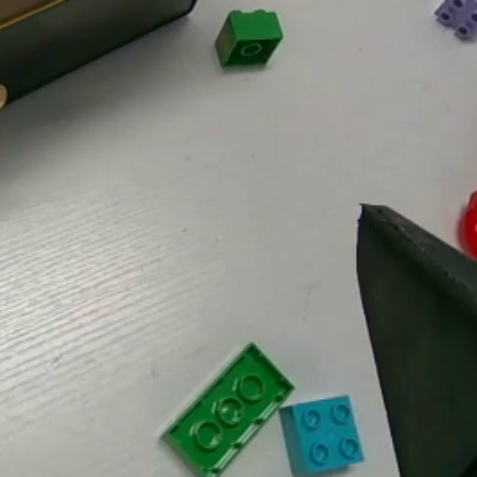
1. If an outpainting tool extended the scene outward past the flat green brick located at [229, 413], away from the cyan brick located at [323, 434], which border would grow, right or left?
Left
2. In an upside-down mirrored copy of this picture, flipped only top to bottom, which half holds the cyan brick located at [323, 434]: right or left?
Right
